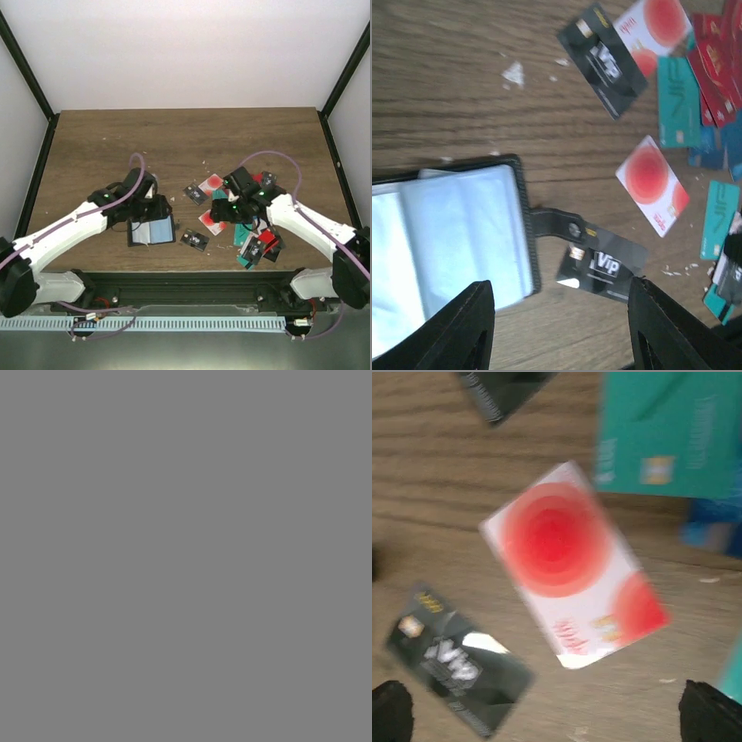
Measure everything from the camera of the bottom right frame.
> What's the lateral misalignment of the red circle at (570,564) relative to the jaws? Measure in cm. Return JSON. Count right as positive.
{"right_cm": 1.2}
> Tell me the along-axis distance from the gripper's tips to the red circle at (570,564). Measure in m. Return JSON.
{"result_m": 0.087}
